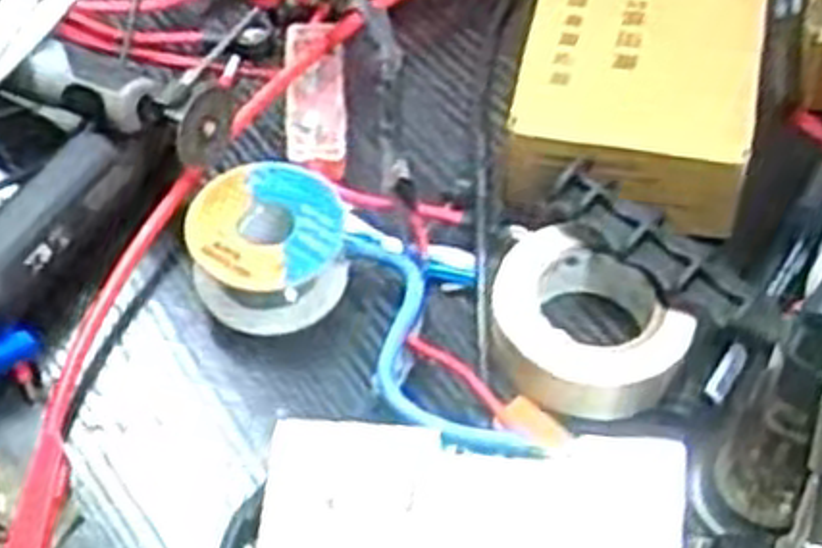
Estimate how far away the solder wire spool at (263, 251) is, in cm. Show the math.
Edges: (265, 162), (265, 339)
Real span ≈ 6.2 cm
Apparent span = 339 - 162 = 177 px
Focal length ≈ 1340 px
Depth = focal length × real span / apparent span = 1340 × 6.2 / 177 = 46.9 cm
